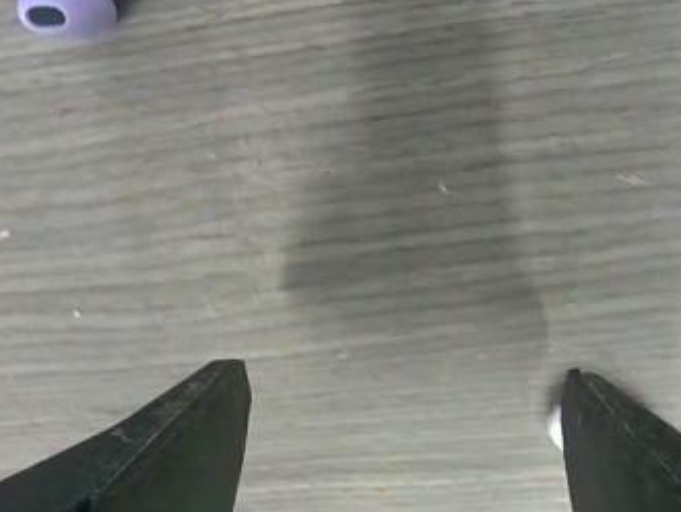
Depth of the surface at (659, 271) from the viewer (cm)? It's about 15.1 cm away.
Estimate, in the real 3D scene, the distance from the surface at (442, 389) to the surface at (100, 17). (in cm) Straight line: 9.7 cm.
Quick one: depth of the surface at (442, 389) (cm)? About 17.0 cm.
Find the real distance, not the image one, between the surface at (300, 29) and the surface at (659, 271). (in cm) approx 8.1 cm
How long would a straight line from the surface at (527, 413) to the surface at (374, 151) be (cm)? Roughly 6.4 cm.
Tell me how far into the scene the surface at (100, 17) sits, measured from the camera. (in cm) The surface at (100, 17) sits about 14.5 cm away.
